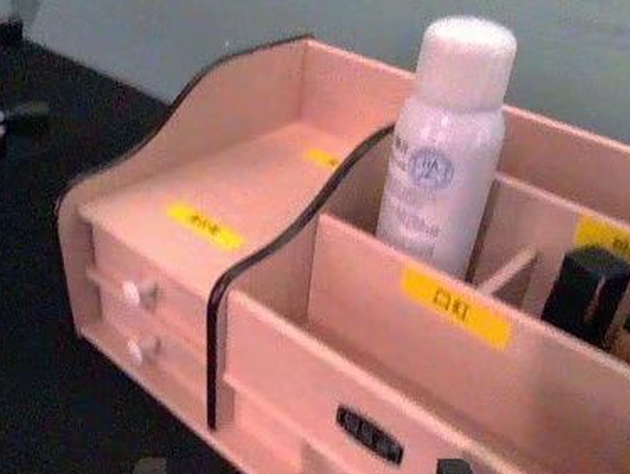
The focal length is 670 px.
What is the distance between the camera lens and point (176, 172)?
368 millimetres

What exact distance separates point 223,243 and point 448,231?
10.5cm

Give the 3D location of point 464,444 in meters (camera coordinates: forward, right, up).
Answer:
(0.218, 0.049, -0.068)

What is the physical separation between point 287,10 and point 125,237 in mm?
295

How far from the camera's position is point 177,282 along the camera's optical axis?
11.60 inches

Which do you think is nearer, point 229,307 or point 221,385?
point 229,307

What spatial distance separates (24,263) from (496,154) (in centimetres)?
30.6

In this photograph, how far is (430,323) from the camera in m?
0.28

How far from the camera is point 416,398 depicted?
0.970ft

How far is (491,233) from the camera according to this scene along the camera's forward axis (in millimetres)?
318

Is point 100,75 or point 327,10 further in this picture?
point 100,75

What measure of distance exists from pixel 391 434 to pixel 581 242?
12.2cm

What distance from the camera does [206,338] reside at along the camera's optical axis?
0.28 m

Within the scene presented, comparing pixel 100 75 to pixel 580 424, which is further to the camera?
pixel 100 75

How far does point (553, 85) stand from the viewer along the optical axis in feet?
1.41

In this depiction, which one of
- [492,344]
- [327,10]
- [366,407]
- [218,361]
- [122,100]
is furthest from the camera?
[122,100]

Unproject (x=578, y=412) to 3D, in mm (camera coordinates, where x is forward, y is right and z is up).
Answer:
(249, 98, -65)

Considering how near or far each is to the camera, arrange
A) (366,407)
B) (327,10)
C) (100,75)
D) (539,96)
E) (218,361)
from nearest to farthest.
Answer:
(366,407)
(218,361)
(539,96)
(327,10)
(100,75)

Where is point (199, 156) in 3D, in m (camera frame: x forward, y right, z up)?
(0.384, -0.067, 0.047)

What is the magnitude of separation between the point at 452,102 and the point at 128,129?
418mm

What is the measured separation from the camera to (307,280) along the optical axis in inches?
12.61

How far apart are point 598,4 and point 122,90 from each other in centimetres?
46.3

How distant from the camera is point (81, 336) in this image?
369mm
